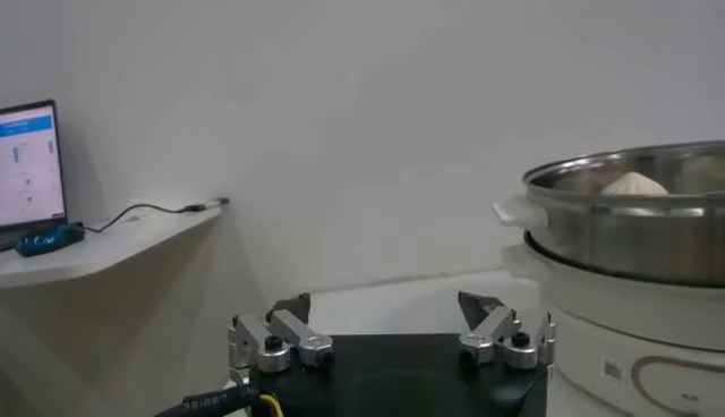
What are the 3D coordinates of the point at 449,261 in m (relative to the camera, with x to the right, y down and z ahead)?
(0.164, 0.097, 0.736)

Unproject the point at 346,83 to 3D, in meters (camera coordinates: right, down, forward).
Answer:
(-0.037, -0.236, 0.682)

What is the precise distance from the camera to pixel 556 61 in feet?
2.102

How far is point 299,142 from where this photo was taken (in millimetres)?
712

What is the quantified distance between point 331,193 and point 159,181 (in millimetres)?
357

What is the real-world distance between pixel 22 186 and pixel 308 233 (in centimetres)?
56.3

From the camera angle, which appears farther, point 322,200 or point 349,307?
point 322,200

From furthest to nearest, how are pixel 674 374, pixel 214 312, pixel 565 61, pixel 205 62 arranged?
pixel 214 312 > pixel 205 62 > pixel 565 61 > pixel 674 374

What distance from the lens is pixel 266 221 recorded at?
75.0cm

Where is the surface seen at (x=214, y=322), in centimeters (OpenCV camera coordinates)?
(-33.0, 24.0, 80.8)

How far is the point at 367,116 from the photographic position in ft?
2.264

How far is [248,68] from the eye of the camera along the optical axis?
692 millimetres

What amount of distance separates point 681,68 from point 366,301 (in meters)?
0.671

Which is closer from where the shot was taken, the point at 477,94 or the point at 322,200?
the point at 477,94

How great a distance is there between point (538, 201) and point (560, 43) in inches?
15.91

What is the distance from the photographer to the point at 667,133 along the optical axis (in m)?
0.648

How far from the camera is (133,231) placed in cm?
58.7

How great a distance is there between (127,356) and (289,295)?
0.421 meters

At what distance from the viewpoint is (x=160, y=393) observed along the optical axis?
0.856 meters

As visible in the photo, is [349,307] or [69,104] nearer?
[349,307]

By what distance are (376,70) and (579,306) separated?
503 millimetres

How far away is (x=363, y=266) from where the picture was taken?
29.62 inches

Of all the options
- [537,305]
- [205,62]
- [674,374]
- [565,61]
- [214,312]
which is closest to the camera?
[674,374]
